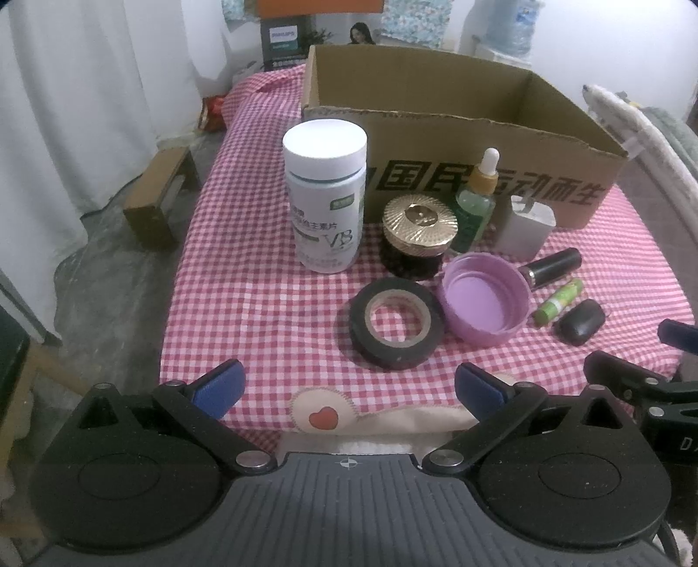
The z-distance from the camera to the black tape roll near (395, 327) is 0.230 m.
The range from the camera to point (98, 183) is 0.900 m.
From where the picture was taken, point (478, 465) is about 0.061 m away.
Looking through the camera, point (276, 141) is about 0.372 m away.
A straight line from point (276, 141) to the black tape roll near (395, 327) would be 0.282 m long.
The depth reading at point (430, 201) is 0.249 m.
